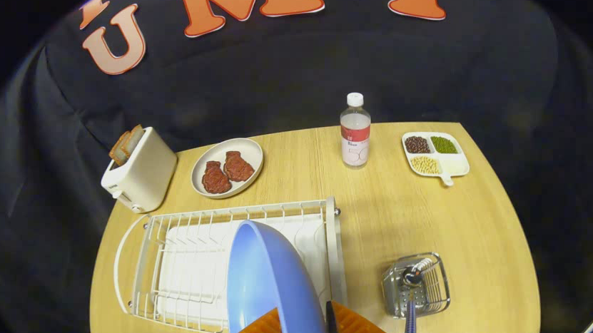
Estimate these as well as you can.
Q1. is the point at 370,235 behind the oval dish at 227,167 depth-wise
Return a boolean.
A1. False

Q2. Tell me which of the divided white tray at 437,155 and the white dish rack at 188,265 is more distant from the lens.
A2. The divided white tray.

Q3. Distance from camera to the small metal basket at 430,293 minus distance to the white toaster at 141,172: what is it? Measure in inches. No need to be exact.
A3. -9 in.

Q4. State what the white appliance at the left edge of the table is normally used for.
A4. It is normally used for toasting slices of bread.

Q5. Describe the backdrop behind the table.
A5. It is a dark cloth with large orange letters on it.

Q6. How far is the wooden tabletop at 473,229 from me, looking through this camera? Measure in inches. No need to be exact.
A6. 14 in.

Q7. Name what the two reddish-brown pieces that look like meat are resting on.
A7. A round white plate

